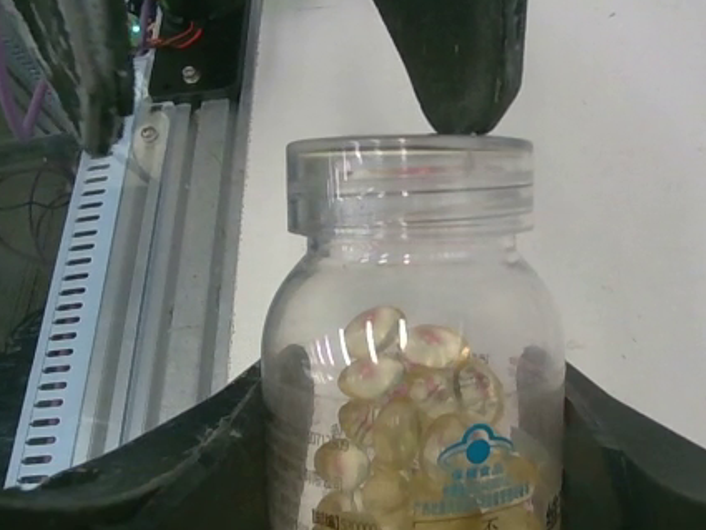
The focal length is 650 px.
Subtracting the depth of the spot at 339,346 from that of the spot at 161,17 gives 45.0 cm.
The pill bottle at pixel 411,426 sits 8.6 cm from the camera.
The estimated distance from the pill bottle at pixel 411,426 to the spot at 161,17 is 52.9 cm.
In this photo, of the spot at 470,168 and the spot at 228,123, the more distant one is the spot at 228,123.
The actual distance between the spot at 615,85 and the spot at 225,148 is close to 27.9 cm.
